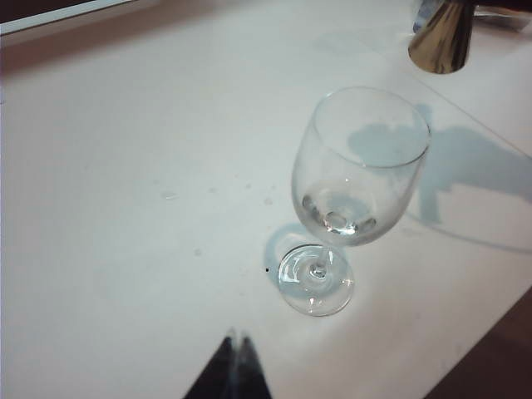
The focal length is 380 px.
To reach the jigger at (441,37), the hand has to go right.
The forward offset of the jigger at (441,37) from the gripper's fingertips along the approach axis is 27.9 cm.
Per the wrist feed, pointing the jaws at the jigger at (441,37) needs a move up.
